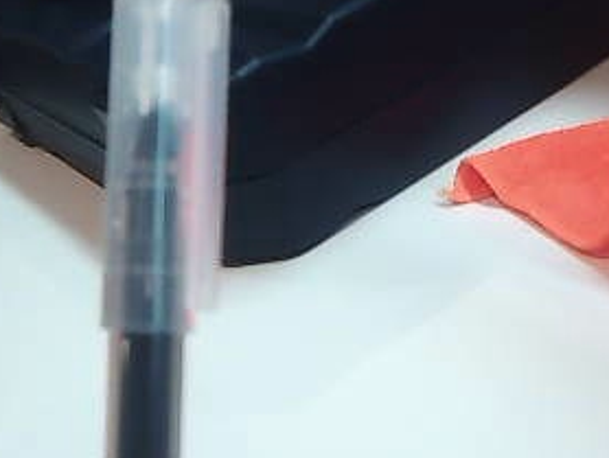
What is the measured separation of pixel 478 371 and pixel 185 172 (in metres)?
0.257

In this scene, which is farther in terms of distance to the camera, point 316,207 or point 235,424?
point 316,207

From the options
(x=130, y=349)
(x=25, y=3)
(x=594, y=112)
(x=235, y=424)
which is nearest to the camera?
(x=130, y=349)

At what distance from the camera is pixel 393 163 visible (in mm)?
454

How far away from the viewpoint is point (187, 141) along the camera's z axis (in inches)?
4.15

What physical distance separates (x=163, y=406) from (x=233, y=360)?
11.53 inches

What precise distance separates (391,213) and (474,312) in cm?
8.9

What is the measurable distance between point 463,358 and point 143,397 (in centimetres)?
26.5

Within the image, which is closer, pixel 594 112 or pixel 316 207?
pixel 316 207

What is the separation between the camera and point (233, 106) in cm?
40.5

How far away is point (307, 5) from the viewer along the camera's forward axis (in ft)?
1.439

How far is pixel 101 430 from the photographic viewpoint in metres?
0.377

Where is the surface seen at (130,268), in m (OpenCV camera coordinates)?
(-0.018, 0.004, 0.103)

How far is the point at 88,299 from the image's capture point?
464 mm

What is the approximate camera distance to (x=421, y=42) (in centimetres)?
44.4

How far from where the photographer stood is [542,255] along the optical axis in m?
0.391

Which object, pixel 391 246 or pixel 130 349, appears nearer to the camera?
pixel 130 349

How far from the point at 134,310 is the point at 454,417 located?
24.4cm

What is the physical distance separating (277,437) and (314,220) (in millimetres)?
121

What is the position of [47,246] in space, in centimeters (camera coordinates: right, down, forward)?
(-13.8, 0.9, 52.5)

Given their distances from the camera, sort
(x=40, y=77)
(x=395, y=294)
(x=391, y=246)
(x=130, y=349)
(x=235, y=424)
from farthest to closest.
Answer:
1. (x=40, y=77)
2. (x=391, y=246)
3. (x=395, y=294)
4. (x=235, y=424)
5. (x=130, y=349)

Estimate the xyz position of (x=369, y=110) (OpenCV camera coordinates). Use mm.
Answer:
(28, -51, 437)

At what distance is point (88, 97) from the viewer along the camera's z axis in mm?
476
